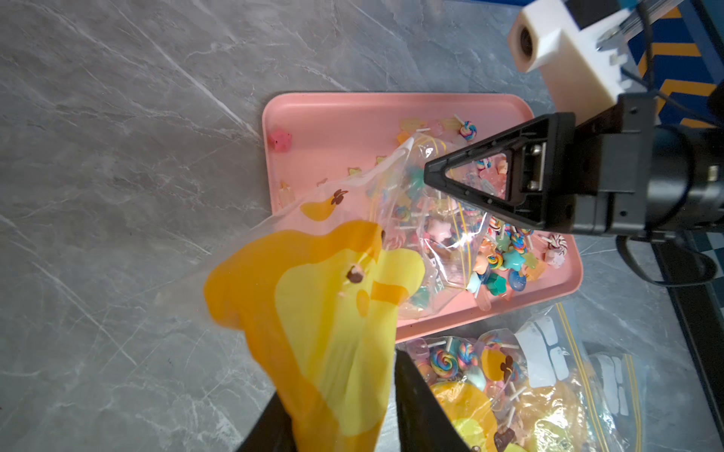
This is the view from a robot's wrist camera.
What's the along-axis gap between the gripper tips and the pink tray at pixel [343, 127]? Answer in cm. Leave out the unit.

25.7

Do we move right or left to line up with the pink tray at pixel [343, 127]?

left

